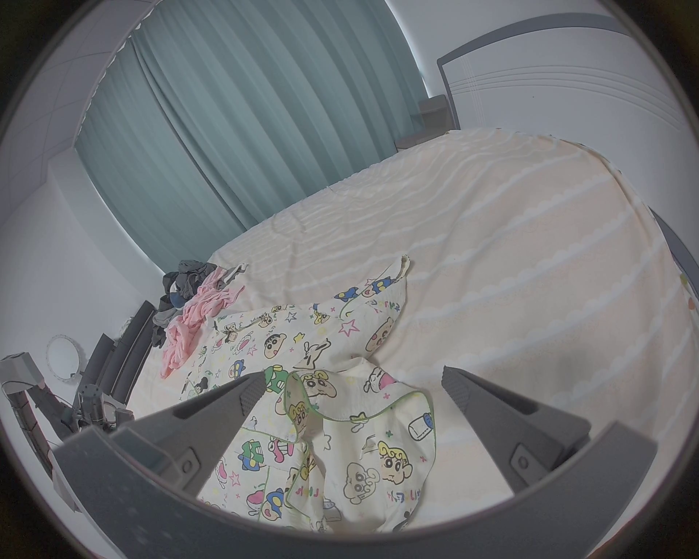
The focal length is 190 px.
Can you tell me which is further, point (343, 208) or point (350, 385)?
point (343, 208)

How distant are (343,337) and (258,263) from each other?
592mm

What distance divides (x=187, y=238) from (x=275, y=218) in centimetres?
137.6

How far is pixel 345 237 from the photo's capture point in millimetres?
506

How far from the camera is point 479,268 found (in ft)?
0.774

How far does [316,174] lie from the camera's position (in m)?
1.259

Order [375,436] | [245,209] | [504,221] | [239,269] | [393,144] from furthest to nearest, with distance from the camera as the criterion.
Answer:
[245,209] → [393,144] → [239,269] → [504,221] → [375,436]

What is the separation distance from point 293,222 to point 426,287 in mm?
700

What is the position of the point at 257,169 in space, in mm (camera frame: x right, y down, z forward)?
(-689, -818, 1201)

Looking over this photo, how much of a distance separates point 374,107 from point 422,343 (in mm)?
1455

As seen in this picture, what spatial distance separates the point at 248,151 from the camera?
43.27 inches

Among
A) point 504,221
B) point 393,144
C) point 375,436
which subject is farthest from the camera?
point 393,144

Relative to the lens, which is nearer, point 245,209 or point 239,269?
point 239,269

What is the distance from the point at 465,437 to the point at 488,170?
42.7 centimetres

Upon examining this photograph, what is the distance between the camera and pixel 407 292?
0.287m

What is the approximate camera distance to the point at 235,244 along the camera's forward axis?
3.727ft

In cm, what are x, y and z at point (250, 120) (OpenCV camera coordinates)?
(-67.6, -108.4, 95.0)

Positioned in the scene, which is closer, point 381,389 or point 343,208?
point 381,389

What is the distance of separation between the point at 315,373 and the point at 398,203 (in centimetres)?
46.8

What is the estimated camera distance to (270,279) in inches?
21.02

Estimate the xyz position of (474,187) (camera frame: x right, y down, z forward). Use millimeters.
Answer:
(242, -178, 302)

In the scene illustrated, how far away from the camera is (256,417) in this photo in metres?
0.229

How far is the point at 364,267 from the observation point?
14.80 inches
